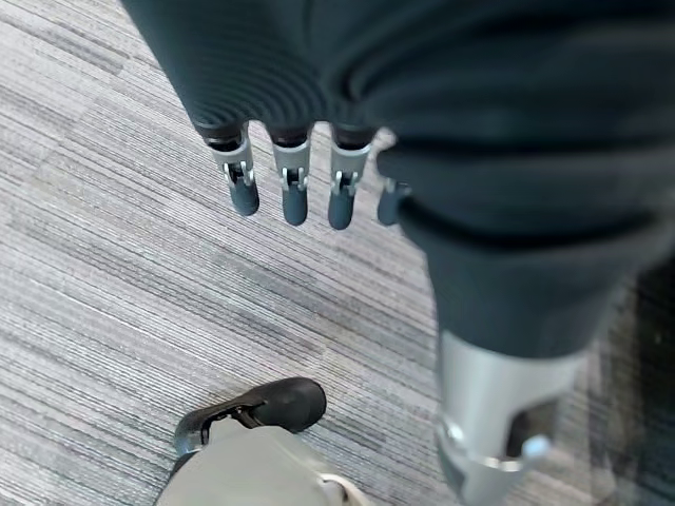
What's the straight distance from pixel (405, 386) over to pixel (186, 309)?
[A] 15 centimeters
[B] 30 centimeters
[B] 30 centimeters
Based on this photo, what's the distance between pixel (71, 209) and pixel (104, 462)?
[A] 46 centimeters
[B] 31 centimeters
[B] 31 centimeters
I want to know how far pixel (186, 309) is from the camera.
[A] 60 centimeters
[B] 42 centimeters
[B] 42 centimeters
